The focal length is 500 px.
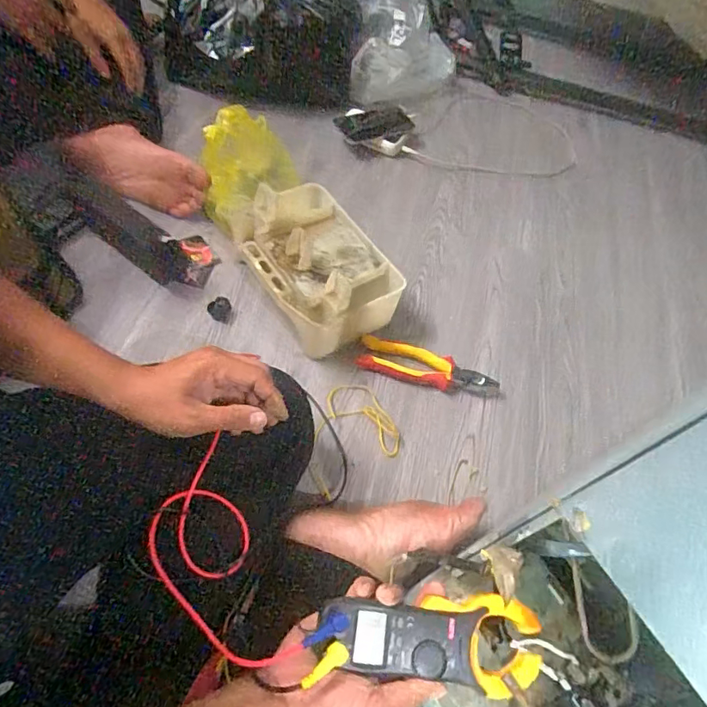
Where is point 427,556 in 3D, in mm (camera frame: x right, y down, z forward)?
(73, 199, 491)

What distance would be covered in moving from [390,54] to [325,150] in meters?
0.254

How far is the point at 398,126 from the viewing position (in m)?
1.017

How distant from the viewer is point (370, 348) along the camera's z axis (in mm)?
717

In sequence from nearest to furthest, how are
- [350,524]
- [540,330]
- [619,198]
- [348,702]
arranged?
[348,702]
[350,524]
[540,330]
[619,198]

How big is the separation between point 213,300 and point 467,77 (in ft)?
2.962

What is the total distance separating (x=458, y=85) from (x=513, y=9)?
328mm

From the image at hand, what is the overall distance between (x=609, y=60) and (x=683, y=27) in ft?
0.554

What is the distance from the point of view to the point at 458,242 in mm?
884

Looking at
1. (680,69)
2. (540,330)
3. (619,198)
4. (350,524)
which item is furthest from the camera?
(680,69)

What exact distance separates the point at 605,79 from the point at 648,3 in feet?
0.583

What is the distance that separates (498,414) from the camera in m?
0.713

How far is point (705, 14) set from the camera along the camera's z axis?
1167 millimetres

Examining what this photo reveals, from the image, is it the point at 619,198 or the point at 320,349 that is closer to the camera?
the point at 320,349

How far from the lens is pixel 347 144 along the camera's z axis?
997mm

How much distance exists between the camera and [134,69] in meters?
0.891

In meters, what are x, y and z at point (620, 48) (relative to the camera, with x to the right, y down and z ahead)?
(0.702, -0.802, 1.313)

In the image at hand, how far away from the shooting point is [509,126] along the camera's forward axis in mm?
1158

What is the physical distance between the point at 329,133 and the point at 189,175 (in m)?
0.345

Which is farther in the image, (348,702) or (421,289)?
(421,289)

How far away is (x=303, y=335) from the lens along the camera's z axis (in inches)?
27.83

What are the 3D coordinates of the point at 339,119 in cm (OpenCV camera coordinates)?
(-2.9, -47.3, 101.2)

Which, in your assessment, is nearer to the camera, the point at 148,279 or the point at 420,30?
the point at 148,279
